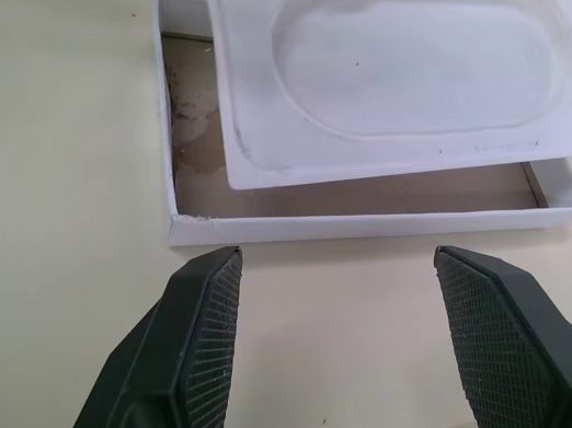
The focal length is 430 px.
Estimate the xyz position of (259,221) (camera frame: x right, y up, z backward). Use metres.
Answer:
(-0.009, -0.003, -0.142)

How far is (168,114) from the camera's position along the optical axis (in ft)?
0.518

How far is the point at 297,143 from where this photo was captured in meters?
0.134

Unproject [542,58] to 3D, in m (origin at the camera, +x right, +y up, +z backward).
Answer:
(0.106, 0.064, -0.176)

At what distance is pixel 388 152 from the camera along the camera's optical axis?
0.471 ft

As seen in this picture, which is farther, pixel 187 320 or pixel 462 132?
pixel 462 132

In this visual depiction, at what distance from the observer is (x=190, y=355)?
0.205 ft

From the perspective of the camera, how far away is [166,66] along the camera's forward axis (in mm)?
175

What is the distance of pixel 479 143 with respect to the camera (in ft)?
0.519

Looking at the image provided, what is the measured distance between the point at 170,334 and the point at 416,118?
0.394 ft

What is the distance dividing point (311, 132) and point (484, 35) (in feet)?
0.290

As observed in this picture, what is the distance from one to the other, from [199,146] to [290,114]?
0.148 ft

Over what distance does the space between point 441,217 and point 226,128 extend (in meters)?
0.091

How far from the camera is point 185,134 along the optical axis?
16.5cm

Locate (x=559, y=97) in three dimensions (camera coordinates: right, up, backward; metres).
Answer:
(0.113, 0.048, -0.176)

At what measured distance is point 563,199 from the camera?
0.205 metres

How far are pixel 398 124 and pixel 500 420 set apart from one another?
4.12 inches

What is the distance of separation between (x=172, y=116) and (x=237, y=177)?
2.19 inches

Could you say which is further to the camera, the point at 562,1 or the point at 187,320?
the point at 562,1

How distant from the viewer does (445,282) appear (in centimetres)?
9.5

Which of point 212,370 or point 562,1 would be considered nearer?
point 212,370
